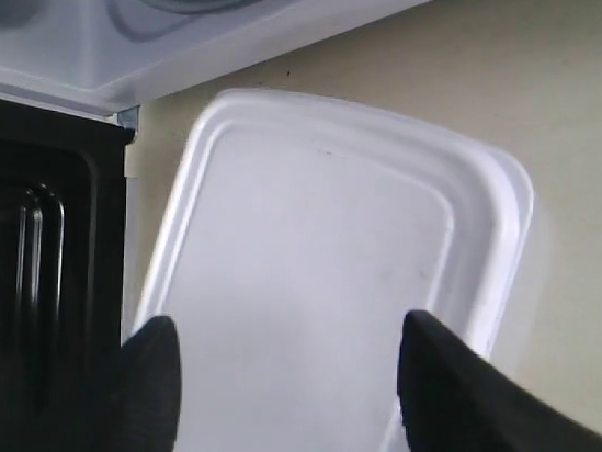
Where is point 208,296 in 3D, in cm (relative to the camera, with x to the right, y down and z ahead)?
(-3.6, 2.8, 21.1)

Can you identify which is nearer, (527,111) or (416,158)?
(416,158)

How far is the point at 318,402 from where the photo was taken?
17.4 cm

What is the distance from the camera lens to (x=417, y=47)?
0.740 feet

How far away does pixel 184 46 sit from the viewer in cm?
24.1

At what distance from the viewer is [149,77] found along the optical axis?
273 millimetres

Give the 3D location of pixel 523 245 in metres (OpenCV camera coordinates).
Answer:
(0.078, 0.007, 0.194)

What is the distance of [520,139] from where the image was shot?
7.76 inches

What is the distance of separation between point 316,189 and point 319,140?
0.65 inches

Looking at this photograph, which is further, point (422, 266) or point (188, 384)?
point (188, 384)

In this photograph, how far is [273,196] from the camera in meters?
0.193

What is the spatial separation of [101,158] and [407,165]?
0.214m

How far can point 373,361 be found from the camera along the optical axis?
0.533 feet

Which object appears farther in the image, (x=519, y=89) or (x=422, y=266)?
(x=519, y=89)

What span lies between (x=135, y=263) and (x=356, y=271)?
0.650 feet

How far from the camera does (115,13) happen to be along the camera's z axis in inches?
11.00

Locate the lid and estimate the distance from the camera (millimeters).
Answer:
[309,287], 180 millimeters

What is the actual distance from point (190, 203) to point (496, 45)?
13.4 cm
